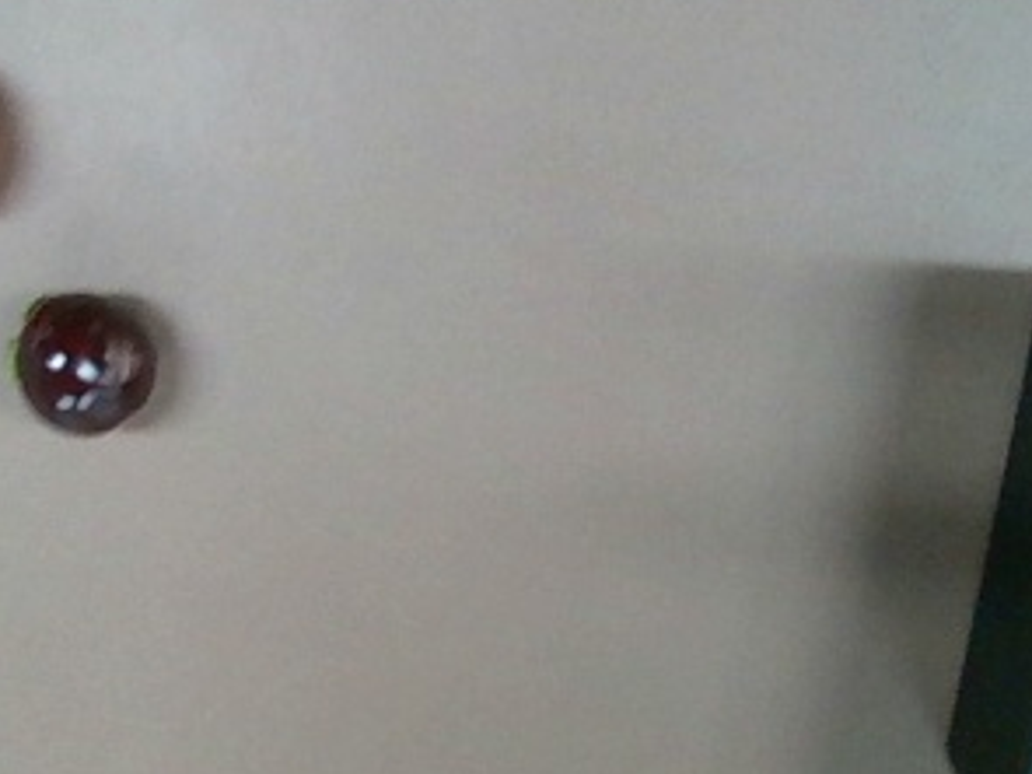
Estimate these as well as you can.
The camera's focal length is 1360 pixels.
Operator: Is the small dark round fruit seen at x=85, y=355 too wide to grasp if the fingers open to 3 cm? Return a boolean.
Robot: true
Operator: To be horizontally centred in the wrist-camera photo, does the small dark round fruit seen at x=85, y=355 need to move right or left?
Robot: right
